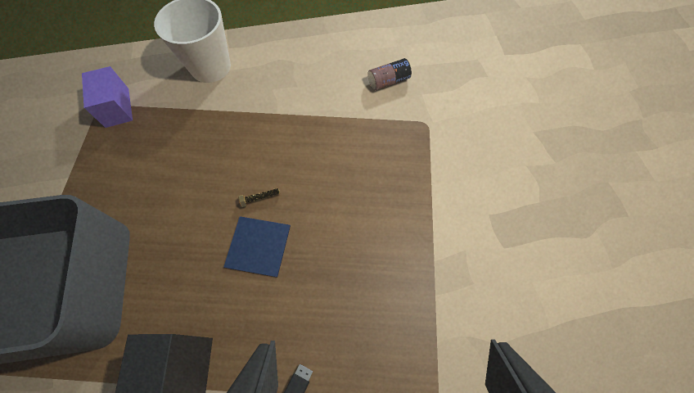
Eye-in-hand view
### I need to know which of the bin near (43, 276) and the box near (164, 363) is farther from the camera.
The farther one is the bin.

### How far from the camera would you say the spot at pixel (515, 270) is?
About 37.1 centimeters.

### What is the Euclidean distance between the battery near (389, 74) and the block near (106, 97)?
Estimated: 33.4 centimeters.

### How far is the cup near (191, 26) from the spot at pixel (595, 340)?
I'd say 57.2 centimeters.

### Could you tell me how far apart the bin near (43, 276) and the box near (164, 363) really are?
Somewhere around 21.4 centimeters.

